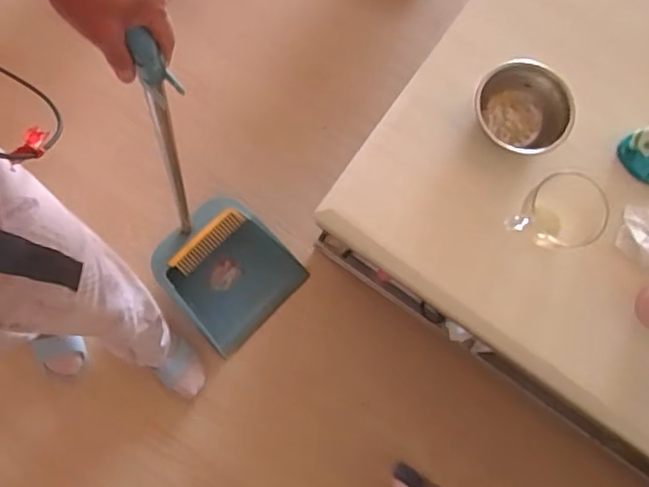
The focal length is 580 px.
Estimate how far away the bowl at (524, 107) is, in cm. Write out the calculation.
Opposite edges: (474, 107), (575, 107)
Actual size ≈ 15.7 cm
Size in the image = 575 - 474 = 101 px
Distance from the camera = focal length × actual size / size in the image = 580 × 15.7 / 101 = 90.2 cm
